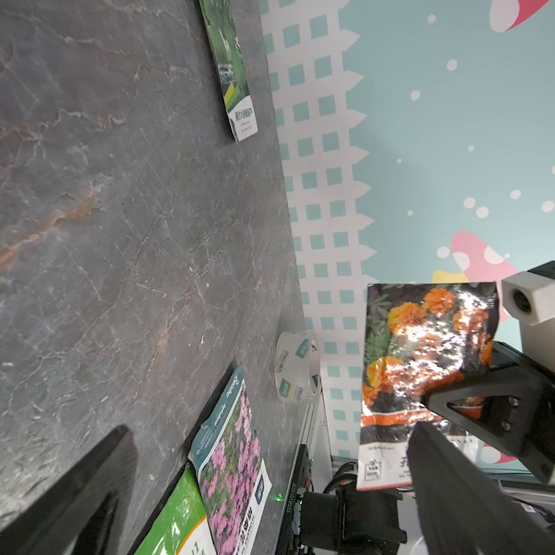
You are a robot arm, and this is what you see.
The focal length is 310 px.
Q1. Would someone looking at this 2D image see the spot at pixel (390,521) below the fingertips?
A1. yes

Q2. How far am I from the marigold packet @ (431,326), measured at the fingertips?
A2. about 19.3 centimetres

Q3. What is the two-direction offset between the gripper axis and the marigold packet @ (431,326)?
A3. 12.6 centimetres right and 5.9 centimetres down

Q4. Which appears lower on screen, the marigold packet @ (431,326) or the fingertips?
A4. the fingertips

